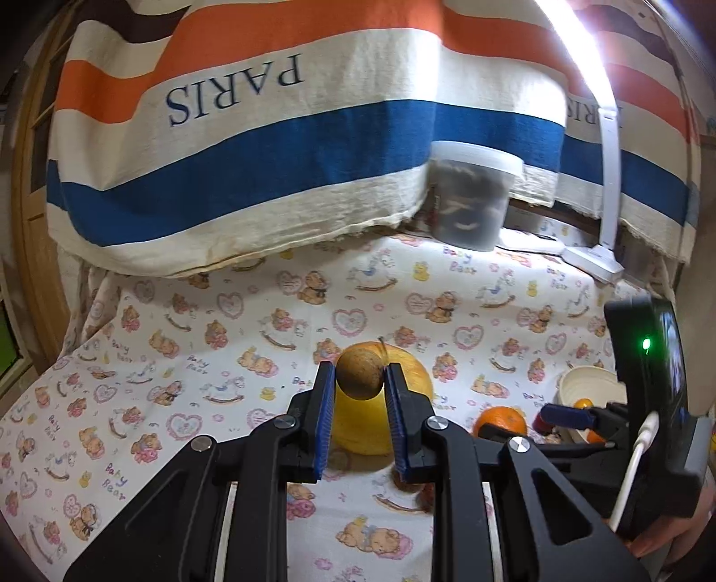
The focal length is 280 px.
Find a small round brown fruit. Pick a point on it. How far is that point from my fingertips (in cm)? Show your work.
Where the fingertips would meet: pixel (356, 370), depth ≈ 13.1 cm
Small round brown fruit: pixel (359, 368), depth ≈ 11.8 cm
Forward = object depth - fingertip depth = 11.8 - 13.1 = -1.3 cm
Right of the fingertips ≈ 0.1 cm
Down from the fingertips ≈ -0.4 cm
Total distance = √(forward² + right² + down²) = √((-1.3)² + 0.1² + (-0.4)²) = 1.4 cm
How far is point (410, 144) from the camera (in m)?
0.206
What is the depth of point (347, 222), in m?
0.222
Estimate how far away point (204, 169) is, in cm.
18.6
